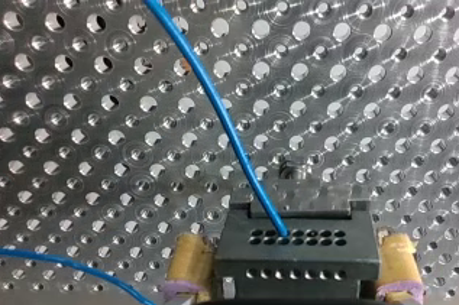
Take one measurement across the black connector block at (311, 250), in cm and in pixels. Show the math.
True size: about 4.2 cm
Edge pixels: (216, 250), (377, 250)
Size in pixels = 377 - 216 = 161 px
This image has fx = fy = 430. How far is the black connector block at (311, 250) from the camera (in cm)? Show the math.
Distance from the camera = focal length * true size / size in pixels = 430 * 4.2 / 161 = 11.2 cm
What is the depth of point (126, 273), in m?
0.287
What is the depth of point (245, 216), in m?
0.126
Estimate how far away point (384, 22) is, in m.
0.213
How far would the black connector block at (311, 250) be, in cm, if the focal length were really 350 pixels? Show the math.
Distance from the camera = focal length * true size / size in pixels = 350 * 4.2 / 161 = 9.1 cm
